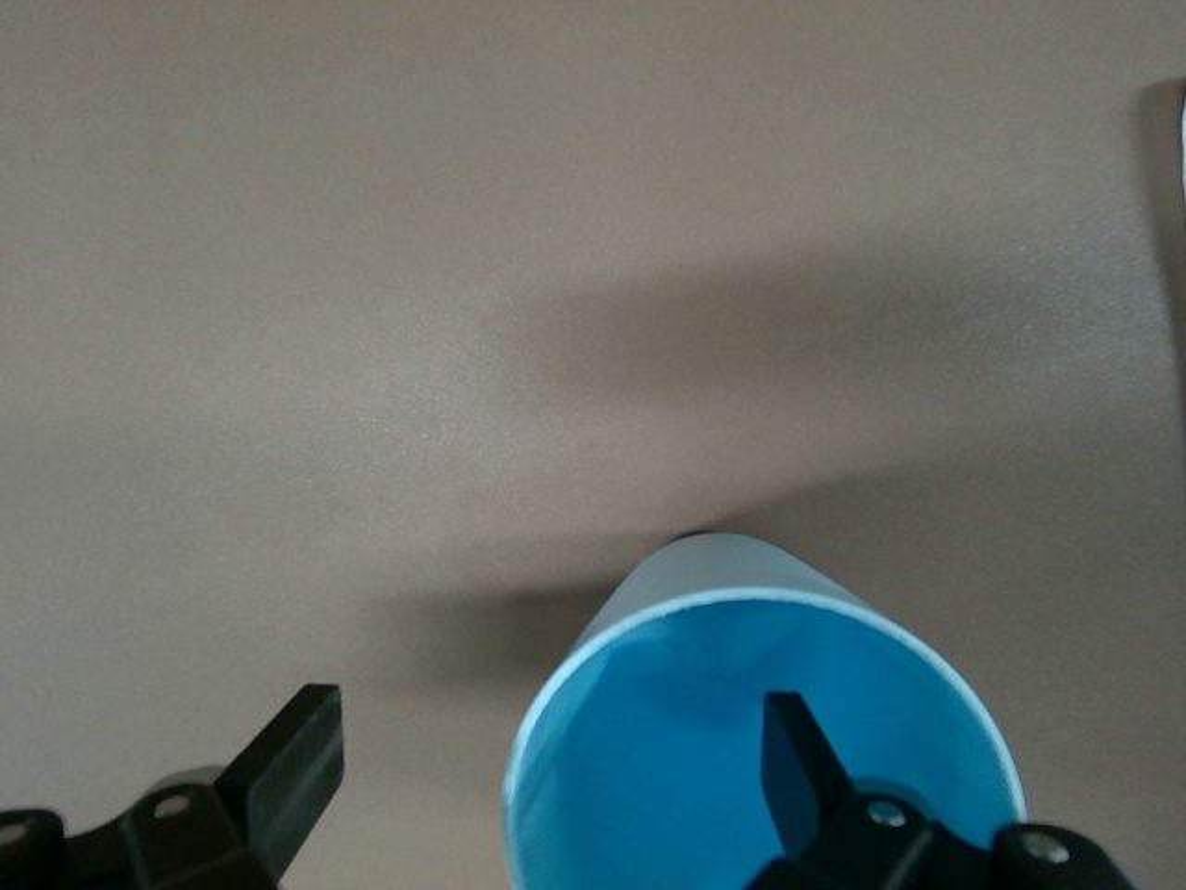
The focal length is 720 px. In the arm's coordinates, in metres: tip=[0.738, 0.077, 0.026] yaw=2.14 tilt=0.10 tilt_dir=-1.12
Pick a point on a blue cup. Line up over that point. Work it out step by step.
Blue cup: pixel (632, 792)
Spot straight below the gripper: (553, 724)
Error right in the picture ≈ 0.019 m
Error up in the picture ≈ -0.013 m
Picture right, in the arm's axes = (cos(yaw), sin(yaw)) = (cos(2.14), sin(2.14)) = (-0.539, 0.842)
Picture up, in the arm's axes = (-sin(yaw), cos(yaw)) = (-0.842, -0.539)
Move = error right × picture right + error up × picture up = 0.019 × (-0.539, 0.842) + (-0.013) × (-0.842, -0.539) = (0.001, 0.023) m
New position = tip + move = (0.738, 0.077) + (0.001, 0.023) = (0.739, 0.100) m
Length of the move = √(0.001² + 0.023²) = 0.023 m
Lined up already (within 0.02 m)? 0.023 ≥ 0.02, so no
